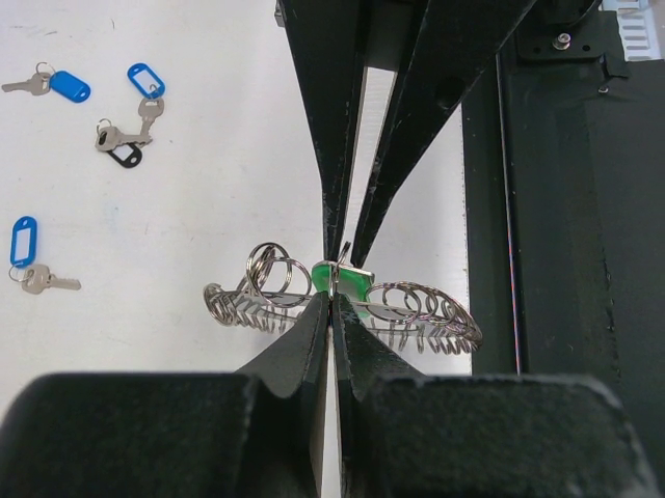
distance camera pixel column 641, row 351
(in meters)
0.282
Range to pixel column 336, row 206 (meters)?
0.141
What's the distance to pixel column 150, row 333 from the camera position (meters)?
0.323
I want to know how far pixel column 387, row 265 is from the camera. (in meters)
0.321
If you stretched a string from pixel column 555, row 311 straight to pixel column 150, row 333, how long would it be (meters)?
0.311
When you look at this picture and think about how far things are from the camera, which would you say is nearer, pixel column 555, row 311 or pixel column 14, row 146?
pixel column 555, row 311
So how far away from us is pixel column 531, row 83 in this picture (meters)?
0.348
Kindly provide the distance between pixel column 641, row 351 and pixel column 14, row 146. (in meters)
0.558
